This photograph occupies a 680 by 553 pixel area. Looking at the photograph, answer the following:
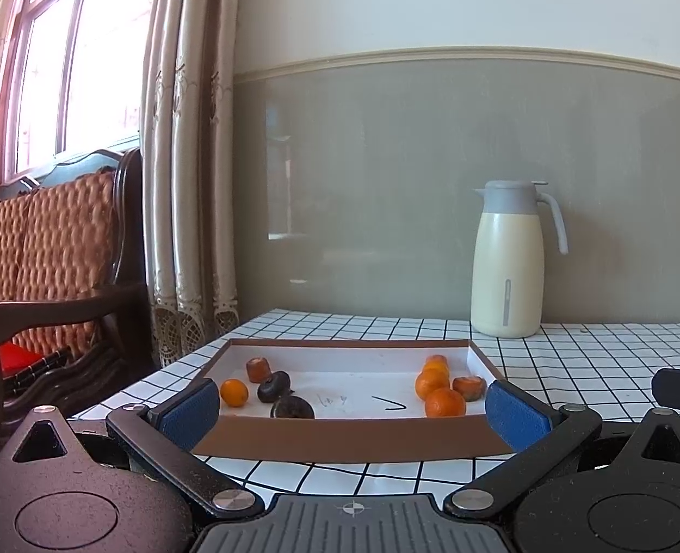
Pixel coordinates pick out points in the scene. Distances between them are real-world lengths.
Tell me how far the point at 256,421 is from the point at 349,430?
81mm

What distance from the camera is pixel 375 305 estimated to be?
86.7cm

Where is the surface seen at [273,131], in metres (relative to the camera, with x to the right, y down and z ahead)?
(-0.154, -0.331, 0.885)

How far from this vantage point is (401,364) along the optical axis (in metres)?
0.537

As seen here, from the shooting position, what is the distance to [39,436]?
0.242 feet

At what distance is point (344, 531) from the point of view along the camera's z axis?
5.3cm

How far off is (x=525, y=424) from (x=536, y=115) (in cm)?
79.4

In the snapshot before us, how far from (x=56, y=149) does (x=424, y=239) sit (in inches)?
56.01

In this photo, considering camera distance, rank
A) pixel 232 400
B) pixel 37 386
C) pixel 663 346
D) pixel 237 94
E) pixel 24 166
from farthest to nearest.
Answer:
1. pixel 24 166
2. pixel 237 94
3. pixel 37 386
4. pixel 663 346
5. pixel 232 400

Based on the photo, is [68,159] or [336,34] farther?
[68,159]

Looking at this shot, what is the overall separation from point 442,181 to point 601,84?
1.400 feet

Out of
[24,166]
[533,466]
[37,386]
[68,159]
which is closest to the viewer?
[533,466]

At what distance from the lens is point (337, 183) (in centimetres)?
85.8

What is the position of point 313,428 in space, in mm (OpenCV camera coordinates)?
(-23, 130, 333)

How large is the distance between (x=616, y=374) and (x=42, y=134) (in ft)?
7.248

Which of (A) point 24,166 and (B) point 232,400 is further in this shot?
(A) point 24,166

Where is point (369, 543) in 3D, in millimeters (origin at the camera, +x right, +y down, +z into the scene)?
(4, 39, 51)

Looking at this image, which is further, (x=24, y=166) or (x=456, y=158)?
(x=24, y=166)

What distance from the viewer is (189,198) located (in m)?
0.811

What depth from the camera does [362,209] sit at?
0.850 m

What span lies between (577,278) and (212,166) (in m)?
0.806

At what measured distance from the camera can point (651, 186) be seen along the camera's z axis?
65.6cm

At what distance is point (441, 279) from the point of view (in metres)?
0.819
